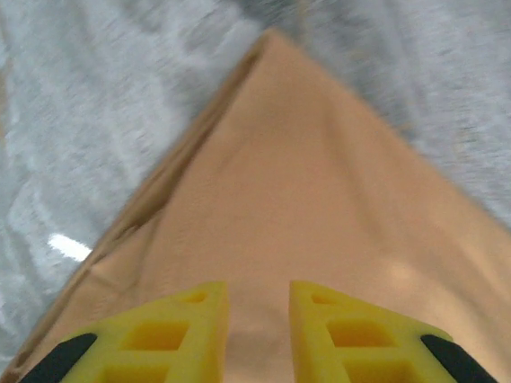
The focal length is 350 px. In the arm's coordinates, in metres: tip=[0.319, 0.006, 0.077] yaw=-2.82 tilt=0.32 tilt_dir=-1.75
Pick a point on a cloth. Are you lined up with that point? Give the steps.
Cloth: at (287, 184)
Where the gripper would land: (235, 223)
Gap right in the picture ≈ 0.024 m
Gap up in the picture ≈ 0.016 m
Picture right, in the arm's axes = (cos(yaw), sin(yaw)) = (cos(-2.82), sin(-2.82)) = (-0.949, -0.316)
Picture up, in the arm's axes = (-sin(yaw), cos(yaw)) = (0.316, -0.949)
Move = gap right × picture right + gap up × picture up = 0.024 × (-0.949, -0.316) + 0.016 × (0.316, -0.949) = (-0.018, -0.023) m
New position = tip + move = (0.319, 0.006) + (-0.018, -0.023) = (0.301, -0.017) m
Distance to move = √((-0.018)² + (-0.023)²) = 0.029 m
Lined up (within 0.02 m)? 0.029 ≥ 0.02, so no
